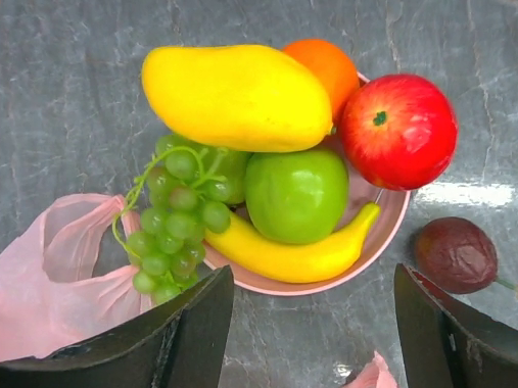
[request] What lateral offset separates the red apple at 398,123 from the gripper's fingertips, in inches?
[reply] Right: 2.1 inches
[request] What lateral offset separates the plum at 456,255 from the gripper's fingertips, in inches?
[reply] Right: 4.0 inches
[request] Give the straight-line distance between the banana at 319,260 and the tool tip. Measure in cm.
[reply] About 15.4 centimeters
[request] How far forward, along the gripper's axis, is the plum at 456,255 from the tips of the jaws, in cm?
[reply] About 8.5 centimeters
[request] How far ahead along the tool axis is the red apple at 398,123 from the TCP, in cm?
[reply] About 12.5 centimeters
